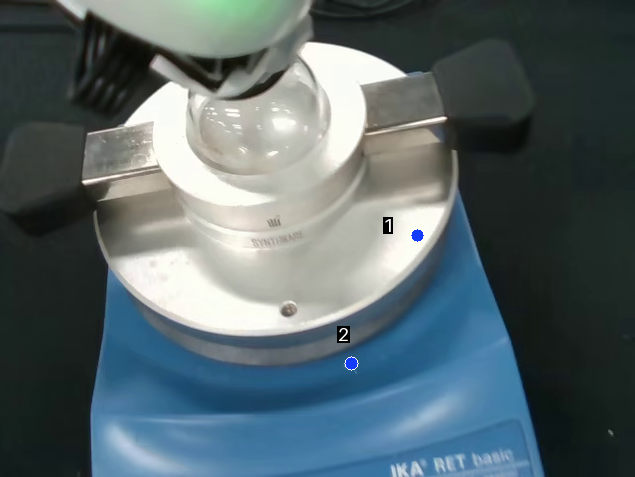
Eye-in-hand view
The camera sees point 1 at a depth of 8.6 in.
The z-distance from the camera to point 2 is 9.0 in.
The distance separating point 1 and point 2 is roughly 2.1 in.
